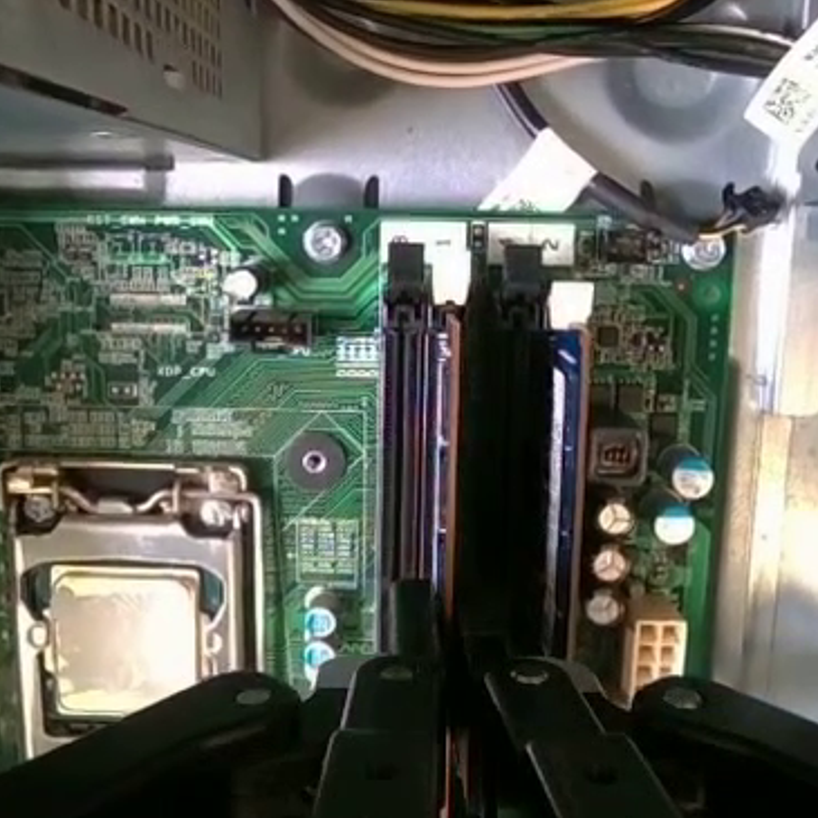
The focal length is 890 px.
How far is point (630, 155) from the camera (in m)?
0.175
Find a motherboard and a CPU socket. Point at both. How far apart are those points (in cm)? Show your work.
Motherboard: at (19, 471), depth ≈ 17.4 cm
CPU socket: at (137, 577), depth ≈ 17.6 cm
Gap in the image plane ≈ 3.1 cm
Depth gap = 17.6 − 17.4 = 0.2 cm
Total distance = √(gap in the image plane² + depth gap²) = √(3.1² + 0.2²) = 3.1 cm
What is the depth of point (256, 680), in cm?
11.1
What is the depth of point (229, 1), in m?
0.141
